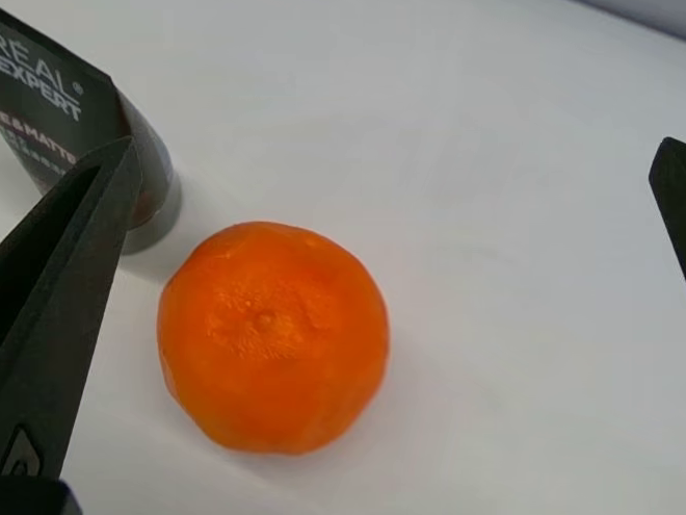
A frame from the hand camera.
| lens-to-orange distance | 19.3cm |
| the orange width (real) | 7.0cm |
